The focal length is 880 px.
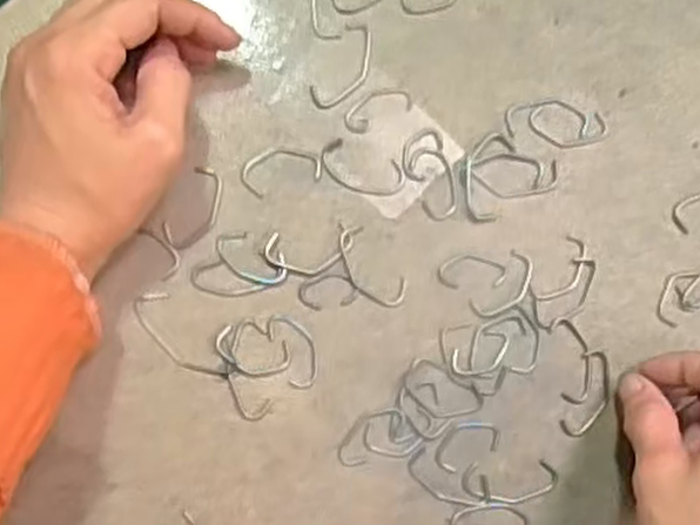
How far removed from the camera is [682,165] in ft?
1.312

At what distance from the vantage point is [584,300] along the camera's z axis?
391mm

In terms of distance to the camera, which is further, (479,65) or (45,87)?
(479,65)

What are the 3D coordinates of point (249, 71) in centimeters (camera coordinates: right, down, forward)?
(-4.3, -8.2, 38.8)

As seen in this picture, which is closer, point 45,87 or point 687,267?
point 45,87

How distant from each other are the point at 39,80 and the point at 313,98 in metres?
0.115

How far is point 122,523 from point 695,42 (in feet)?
1.091

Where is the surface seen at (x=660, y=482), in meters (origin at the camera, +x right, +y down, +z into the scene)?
(0.115, 0.081, 0.316)

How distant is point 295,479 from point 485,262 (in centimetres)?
12.6

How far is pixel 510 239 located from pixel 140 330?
0.165 m

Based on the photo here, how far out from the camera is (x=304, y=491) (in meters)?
0.373

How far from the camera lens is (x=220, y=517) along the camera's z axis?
0.369m

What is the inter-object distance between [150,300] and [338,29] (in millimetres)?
143

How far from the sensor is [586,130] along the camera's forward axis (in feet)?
1.305

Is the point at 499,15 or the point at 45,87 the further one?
the point at 499,15

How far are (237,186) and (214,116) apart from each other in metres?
0.031

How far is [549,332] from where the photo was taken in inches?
15.25

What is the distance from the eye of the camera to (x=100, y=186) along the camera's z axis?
12.84 inches

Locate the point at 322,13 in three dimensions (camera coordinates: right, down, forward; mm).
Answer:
(-12, -109, 394)

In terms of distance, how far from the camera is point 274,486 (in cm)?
37.2

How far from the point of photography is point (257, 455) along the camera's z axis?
0.373 metres
